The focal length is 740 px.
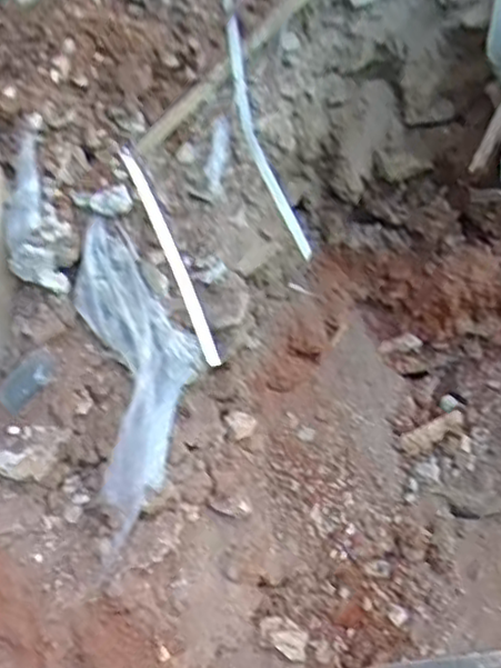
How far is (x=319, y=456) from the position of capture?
105.4 centimetres

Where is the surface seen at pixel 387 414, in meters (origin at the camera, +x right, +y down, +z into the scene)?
(0.203, 0.121, 1.101)

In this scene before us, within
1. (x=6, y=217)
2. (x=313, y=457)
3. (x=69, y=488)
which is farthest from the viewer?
(x=313, y=457)

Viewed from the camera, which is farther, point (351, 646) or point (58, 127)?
point (351, 646)

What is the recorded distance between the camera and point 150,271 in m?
0.797

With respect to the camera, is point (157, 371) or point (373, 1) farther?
point (373, 1)

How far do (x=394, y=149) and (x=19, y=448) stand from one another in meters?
0.588

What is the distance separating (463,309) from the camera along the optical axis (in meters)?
1.063

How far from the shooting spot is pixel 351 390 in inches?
43.13

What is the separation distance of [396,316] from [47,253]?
0.550 meters

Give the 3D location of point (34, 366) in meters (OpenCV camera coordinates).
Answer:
(-0.228, 0.034, 0.769)

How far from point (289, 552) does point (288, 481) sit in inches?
3.86

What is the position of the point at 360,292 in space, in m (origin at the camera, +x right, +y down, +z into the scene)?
(0.160, -0.058, 1.092)

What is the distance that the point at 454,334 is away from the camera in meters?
1.087

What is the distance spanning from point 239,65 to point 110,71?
0.471 feet

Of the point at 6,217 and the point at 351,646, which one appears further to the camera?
the point at 351,646

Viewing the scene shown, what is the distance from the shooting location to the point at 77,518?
0.850 m

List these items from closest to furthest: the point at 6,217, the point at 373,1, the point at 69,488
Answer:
the point at 6,217 < the point at 69,488 < the point at 373,1

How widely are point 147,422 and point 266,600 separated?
34.8cm

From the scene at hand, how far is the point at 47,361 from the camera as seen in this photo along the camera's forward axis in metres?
0.782

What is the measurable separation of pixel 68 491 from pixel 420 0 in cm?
71.5

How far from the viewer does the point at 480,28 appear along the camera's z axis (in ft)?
2.783

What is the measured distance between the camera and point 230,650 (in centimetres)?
94.3
